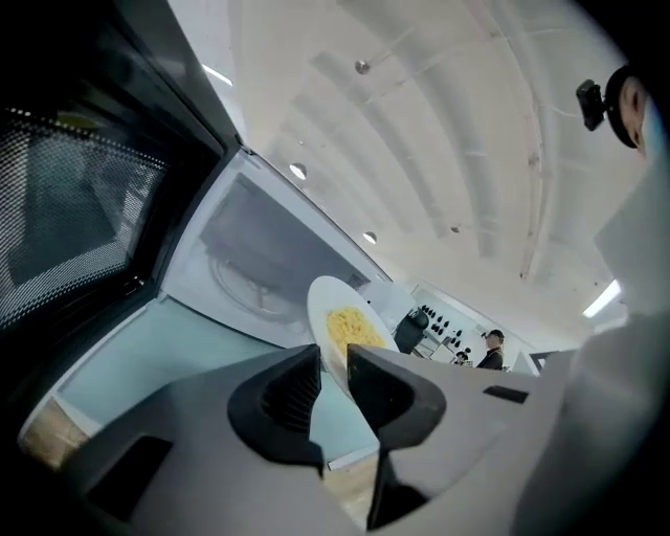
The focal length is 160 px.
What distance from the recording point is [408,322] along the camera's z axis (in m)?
1.459

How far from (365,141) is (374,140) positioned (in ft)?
0.744

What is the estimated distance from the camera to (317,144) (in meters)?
3.770

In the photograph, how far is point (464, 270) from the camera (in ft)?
12.154

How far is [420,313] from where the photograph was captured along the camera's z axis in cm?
148.0

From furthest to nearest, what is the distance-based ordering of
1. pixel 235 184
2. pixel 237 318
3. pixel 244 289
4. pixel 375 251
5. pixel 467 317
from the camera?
pixel 375 251
pixel 467 317
pixel 244 289
pixel 237 318
pixel 235 184

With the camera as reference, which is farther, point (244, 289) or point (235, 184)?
point (244, 289)

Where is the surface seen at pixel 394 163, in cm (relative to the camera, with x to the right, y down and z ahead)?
(138.2, -238.2, 310.6)

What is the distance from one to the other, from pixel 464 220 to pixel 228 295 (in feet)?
14.496

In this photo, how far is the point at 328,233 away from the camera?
9.09 inches

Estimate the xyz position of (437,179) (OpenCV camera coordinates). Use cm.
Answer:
(216.1, -184.9, 270.8)

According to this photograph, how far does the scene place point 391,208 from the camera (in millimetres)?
4674

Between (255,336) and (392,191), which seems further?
(392,191)

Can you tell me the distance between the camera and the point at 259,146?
11.649 feet

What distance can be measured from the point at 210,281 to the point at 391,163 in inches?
161.89

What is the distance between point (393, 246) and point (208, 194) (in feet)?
20.346

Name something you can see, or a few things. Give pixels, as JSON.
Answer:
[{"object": "plate", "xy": [327, 303]}]

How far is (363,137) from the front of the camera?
2.881m
